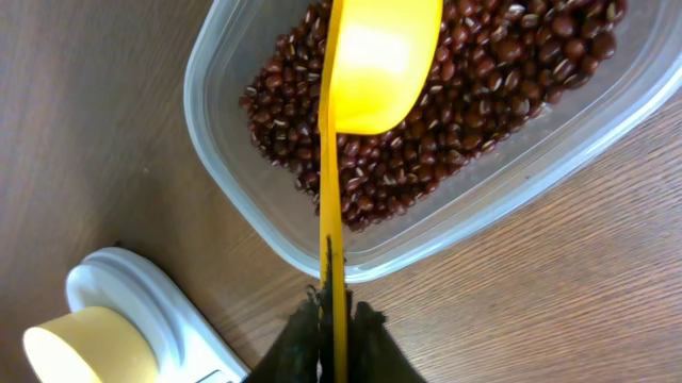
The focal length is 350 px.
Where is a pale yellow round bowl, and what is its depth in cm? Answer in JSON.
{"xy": [86, 347], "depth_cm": 26.5}
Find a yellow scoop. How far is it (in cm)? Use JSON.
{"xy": [382, 38], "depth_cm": 11.4}
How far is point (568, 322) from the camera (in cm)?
18.2
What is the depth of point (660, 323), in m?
0.16
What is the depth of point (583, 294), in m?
0.17
